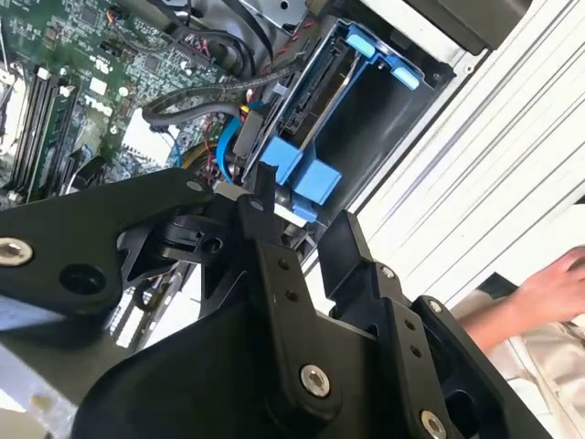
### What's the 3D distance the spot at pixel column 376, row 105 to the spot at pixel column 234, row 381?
roughly 256 millimeters

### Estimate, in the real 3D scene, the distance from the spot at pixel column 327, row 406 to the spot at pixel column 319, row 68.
roughly 188 millimeters

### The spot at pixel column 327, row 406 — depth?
roughly 62 millimeters

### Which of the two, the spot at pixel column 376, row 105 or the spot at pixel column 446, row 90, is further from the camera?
the spot at pixel column 376, row 105

